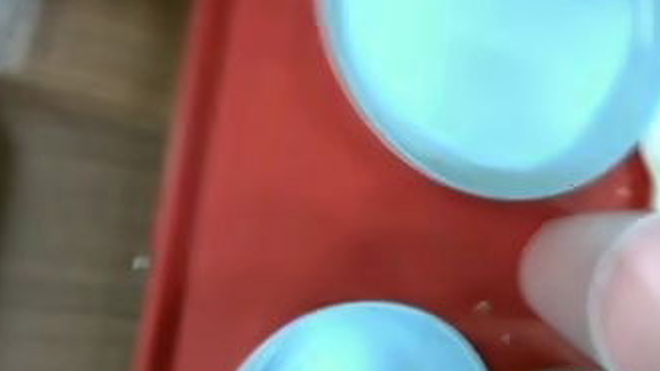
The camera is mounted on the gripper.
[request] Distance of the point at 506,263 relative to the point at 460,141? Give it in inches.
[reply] roughly 2.6 inches
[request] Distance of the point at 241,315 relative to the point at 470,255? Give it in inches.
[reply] roughly 4.4 inches
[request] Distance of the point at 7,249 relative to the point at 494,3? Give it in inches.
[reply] roughly 9.3 inches
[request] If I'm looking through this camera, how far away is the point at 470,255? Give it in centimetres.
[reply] roughly 31.2 centimetres
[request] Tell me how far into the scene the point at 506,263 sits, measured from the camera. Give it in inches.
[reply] roughly 12.4 inches
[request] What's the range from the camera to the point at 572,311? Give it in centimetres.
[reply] roughly 24.9 centimetres
